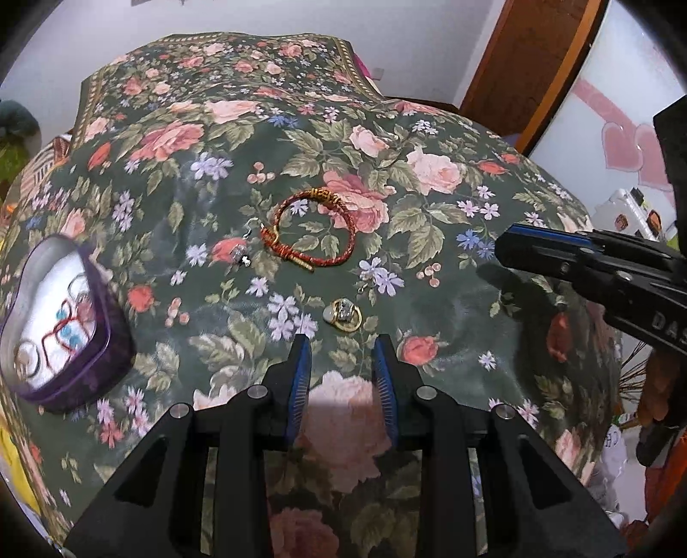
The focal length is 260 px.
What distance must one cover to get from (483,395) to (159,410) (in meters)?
0.162

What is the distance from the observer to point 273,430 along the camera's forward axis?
0.067 meters

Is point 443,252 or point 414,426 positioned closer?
point 414,426

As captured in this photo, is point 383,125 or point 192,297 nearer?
point 192,297

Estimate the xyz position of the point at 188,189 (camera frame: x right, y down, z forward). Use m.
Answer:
(-0.103, -0.058, 0.146)

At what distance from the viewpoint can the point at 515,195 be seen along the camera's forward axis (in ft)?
0.507

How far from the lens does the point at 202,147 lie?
0.501 feet

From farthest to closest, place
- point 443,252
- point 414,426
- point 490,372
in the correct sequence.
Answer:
point 443,252
point 490,372
point 414,426

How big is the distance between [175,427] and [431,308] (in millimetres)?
134

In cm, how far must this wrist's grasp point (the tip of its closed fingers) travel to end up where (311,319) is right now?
2.2

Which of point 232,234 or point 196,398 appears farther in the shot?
point 232,234

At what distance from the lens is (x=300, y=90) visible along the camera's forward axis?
1.546 feet

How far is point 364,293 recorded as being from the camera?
0.152 metres

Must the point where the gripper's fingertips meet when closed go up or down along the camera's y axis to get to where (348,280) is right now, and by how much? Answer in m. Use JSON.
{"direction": "up", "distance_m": 0.032}

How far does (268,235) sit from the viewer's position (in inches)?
5.87

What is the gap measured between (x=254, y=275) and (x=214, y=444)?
0.316ft

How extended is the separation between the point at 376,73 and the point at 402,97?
1.158 ft

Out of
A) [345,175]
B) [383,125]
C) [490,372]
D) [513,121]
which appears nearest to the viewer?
[490,372]

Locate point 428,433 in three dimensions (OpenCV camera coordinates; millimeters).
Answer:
(24, 45, 64)

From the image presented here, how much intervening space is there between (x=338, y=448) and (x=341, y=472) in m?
0.012

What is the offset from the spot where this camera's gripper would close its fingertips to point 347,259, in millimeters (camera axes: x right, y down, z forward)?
(2, -45, 31)

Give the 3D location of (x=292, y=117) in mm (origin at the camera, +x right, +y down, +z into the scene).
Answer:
(-44, -134, 190)

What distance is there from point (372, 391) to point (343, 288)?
0.060m

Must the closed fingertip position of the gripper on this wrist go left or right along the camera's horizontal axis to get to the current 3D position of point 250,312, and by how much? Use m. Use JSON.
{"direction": "left", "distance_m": 0.048}

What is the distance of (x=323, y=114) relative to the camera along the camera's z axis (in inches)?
7.91

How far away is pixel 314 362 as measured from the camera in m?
0.123

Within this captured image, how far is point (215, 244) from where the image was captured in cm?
14.9
